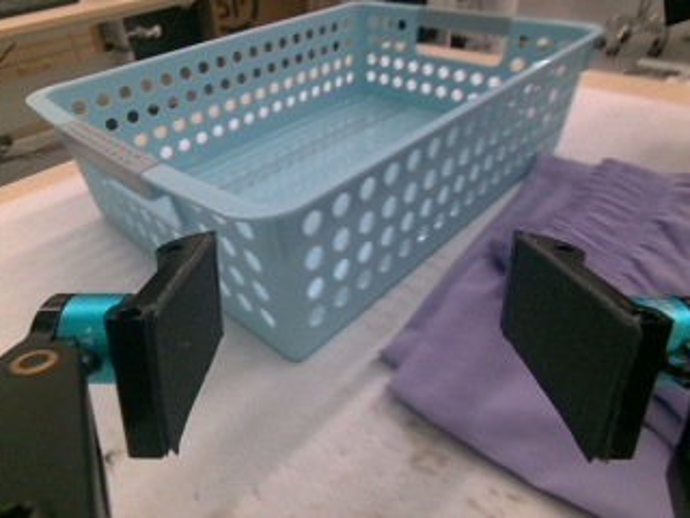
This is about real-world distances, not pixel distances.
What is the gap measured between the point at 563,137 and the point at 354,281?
261 mm

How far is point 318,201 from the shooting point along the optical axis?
161 mm

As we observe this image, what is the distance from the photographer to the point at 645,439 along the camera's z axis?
0.170m

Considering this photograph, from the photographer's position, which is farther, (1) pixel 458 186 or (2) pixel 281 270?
(1) pixel 458 186

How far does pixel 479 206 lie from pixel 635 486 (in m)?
0.164

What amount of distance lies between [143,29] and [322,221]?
1.923 m

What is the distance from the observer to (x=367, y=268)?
0.211m

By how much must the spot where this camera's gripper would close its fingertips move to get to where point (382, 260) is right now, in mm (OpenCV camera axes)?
(13, -1, 113)

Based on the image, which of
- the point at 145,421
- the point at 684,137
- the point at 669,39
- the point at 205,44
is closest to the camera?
the point at 145,421

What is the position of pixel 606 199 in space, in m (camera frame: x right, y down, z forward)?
(0.138, -0.031, 0.253)

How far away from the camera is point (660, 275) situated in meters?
0.212

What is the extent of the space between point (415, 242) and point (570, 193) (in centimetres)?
12.2

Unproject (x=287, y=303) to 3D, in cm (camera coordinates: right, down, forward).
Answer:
(-2.2, 1.7, 18.0)

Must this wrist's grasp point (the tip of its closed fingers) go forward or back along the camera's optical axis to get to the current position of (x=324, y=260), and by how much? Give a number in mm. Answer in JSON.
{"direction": "forward", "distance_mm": 70}

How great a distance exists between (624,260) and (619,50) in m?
3.026

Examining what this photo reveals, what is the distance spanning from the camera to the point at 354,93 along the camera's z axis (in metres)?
0.452

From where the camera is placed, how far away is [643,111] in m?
0.416

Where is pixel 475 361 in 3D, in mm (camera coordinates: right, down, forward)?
(52, 41, 191)

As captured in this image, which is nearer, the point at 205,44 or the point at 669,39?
the point at 205,44

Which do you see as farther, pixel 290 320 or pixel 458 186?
pixel 458 186

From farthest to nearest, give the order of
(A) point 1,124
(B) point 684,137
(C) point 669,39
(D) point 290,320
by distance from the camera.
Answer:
(C) point 669,39 → (A) point 1,124 → (B) point 684,137 → (D) point 290,320

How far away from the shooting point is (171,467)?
0.168m

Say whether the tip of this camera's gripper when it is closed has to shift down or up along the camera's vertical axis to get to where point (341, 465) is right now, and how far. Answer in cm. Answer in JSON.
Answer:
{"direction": "down", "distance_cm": 7.2}

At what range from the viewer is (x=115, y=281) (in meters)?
0.253

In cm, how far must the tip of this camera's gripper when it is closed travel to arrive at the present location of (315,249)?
6.5

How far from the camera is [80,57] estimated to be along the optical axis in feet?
5.176

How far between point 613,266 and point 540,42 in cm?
18.9
